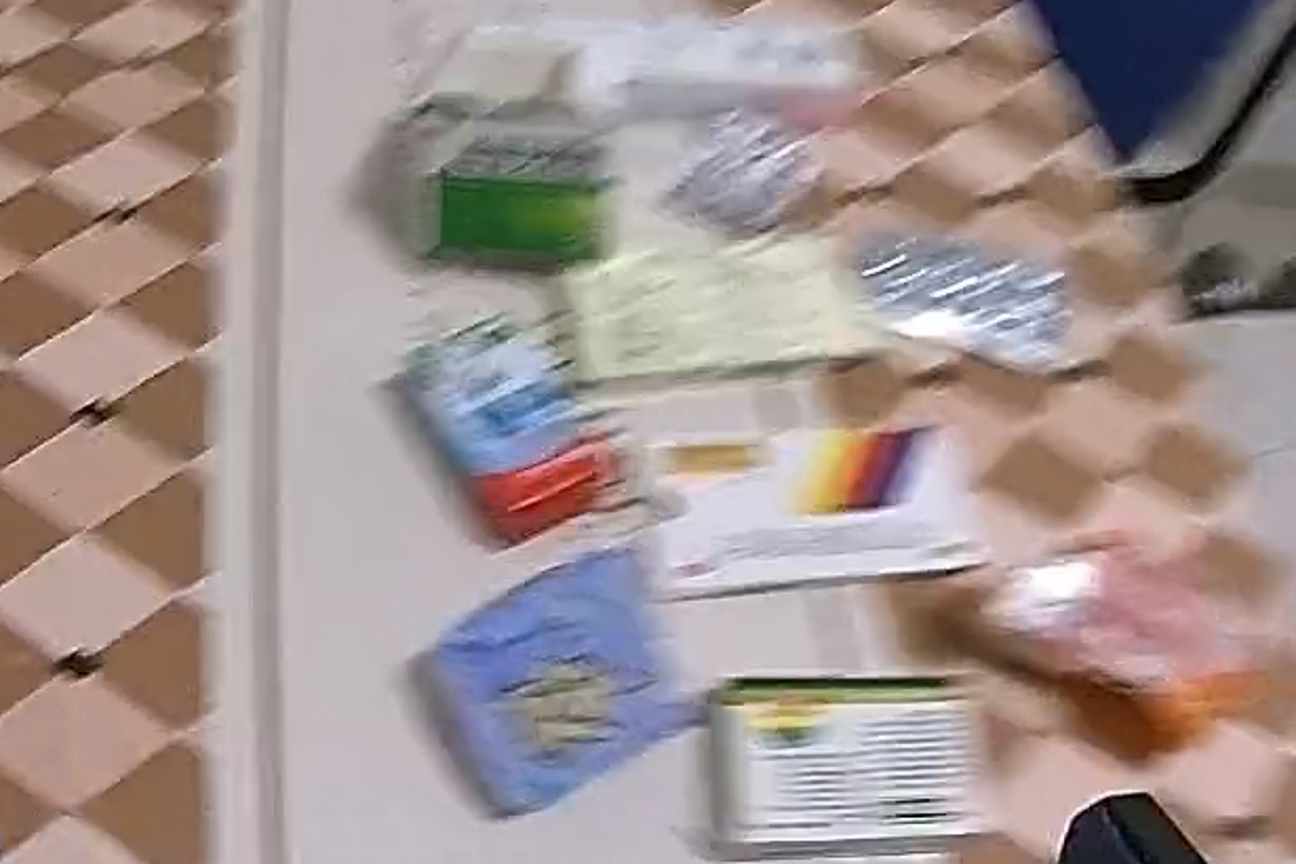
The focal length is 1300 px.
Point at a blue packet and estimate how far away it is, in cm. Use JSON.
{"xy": [555, 685], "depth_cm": 44.7}
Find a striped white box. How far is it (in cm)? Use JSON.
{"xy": [816, 492], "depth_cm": 52.5}
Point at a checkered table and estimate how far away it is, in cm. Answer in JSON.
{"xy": [5, 346], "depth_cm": 53.9}
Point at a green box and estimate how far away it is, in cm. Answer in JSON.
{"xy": [498, 192], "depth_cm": 54.9}
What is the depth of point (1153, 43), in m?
1.04
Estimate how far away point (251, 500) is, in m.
0.50
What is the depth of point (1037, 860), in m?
0.44
